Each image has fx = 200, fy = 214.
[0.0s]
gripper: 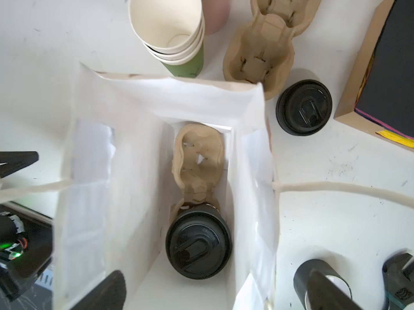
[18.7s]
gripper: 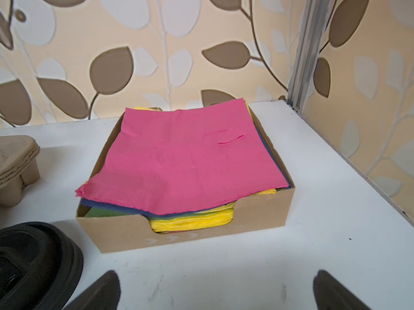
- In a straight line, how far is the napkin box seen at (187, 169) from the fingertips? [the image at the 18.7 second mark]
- It's 137 millimeters.
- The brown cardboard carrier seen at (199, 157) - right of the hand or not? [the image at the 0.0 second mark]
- Nope.
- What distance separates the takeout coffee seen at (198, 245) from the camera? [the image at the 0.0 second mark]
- I'd estimate 253 millimeters.
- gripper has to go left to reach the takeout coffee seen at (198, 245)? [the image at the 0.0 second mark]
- Yep.
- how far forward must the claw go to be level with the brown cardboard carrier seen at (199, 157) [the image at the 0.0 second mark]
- Roughly 240 millimeters ahead of the tips.
